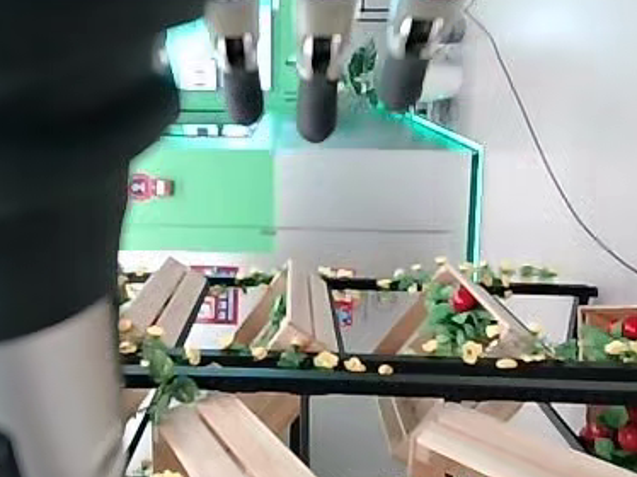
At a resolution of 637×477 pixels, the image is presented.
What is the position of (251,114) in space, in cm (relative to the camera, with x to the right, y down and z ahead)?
(-2.9, -5.3, 22.9)

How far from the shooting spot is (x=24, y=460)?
0.090 m

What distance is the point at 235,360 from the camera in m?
1.033

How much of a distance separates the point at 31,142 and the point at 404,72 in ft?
0.473

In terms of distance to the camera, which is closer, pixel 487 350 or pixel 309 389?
pixel 309 389

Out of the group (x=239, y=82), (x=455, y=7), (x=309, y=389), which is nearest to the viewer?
(x=455, y=7)

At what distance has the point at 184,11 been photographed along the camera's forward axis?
0.074 meters

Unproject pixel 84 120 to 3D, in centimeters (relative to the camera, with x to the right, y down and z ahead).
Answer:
(-2.9, -1.5, 6.4)

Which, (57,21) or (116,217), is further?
(116,217)

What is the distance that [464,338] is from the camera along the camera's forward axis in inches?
49.82

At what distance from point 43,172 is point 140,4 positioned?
24mm

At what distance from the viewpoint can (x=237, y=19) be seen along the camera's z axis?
15.8 centimetres

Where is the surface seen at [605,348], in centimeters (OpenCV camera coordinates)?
(57.6, 22.5, 118.9)

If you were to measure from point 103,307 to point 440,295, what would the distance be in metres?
1.415

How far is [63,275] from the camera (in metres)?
0.075

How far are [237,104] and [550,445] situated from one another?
34.35 inches

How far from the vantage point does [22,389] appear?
0.083 metres

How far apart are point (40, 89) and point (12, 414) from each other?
2.24 inches

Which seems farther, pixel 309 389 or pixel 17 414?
pixel 309 389

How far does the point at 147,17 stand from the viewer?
6.6cm

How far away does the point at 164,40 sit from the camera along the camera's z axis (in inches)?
2.85

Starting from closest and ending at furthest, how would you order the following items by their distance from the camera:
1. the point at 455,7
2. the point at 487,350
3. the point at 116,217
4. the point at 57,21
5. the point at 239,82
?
the point at 57,21 < the point at 116,217 < the point at 455,7 < the point at 239,82 < the point at 487,350

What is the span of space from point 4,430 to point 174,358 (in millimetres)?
958
